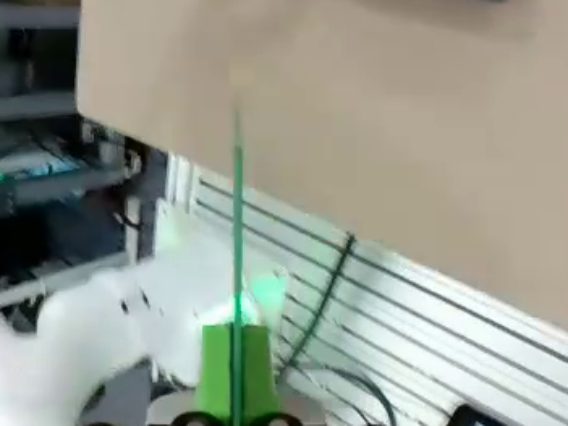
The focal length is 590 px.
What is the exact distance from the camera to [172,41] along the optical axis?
1.778ft

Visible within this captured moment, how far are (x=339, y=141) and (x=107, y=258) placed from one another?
1886mm

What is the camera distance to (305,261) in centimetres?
66.9

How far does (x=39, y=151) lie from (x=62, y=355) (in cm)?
153.9

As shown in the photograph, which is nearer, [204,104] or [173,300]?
[204,104]

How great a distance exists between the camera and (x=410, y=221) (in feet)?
1.39

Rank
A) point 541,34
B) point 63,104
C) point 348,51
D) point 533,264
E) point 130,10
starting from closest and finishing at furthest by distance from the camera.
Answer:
point 541,34 → point 533,264 → point 348,51 → point 130,10 → point 63,104

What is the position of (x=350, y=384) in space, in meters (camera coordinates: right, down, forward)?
(0.081, 0.203, 0.665)

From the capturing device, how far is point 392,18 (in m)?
0.40

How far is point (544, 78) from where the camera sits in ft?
1.11

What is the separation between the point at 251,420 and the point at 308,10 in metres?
0.39

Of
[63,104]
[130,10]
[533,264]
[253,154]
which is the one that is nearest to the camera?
[533,264]

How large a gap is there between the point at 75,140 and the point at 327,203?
1.64 metres

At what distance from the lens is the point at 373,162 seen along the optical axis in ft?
1.42

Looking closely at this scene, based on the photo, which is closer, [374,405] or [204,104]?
[204,104]

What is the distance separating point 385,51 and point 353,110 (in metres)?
0.05

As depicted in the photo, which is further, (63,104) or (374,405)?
(63,104)

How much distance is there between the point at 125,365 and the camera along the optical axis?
0.62 metres

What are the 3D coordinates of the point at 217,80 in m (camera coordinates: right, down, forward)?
(-0.060, -0.121, 0.517)

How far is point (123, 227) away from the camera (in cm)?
218.5

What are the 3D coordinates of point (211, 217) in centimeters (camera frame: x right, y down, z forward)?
(-9.6, 0.7, 76.4)

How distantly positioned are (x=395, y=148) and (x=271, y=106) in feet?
0.40

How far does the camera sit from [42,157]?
1856mm
